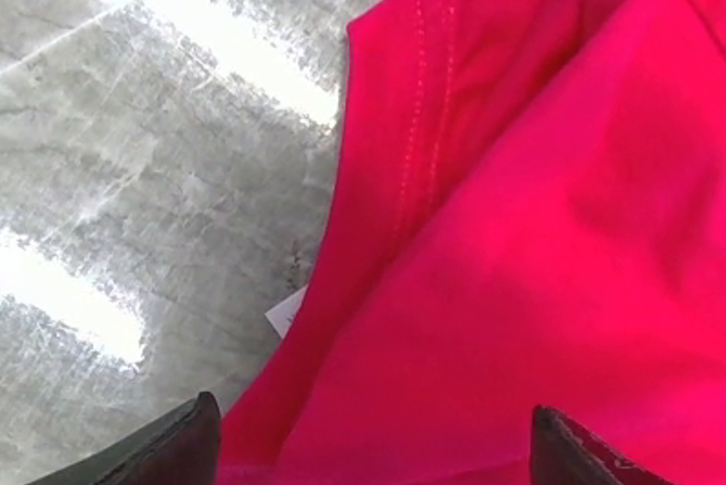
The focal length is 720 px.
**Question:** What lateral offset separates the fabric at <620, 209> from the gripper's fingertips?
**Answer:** 6.6 centimetres to the right

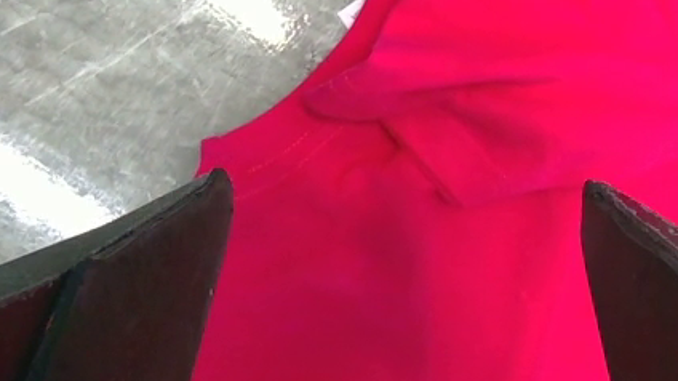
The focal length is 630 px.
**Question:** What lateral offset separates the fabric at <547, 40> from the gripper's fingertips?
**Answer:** 5.8 centimetres to the right

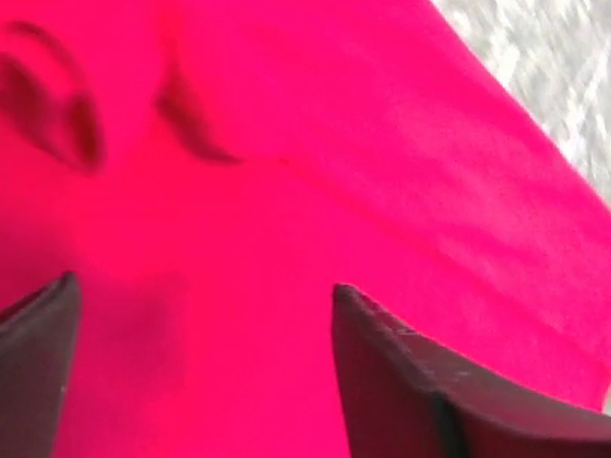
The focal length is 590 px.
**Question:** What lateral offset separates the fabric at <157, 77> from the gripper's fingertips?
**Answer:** 1.7 centimetres to the left

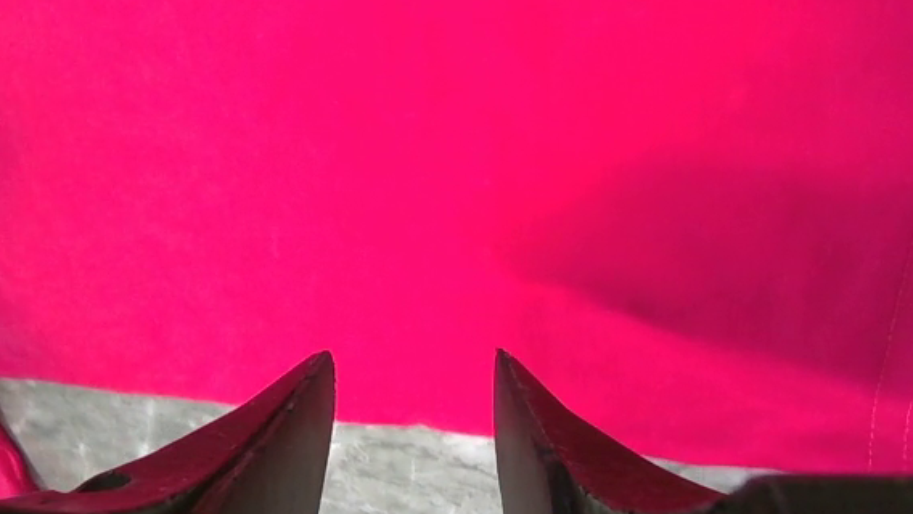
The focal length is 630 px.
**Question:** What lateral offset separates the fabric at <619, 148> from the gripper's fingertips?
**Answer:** 4.9 centimetres to the right

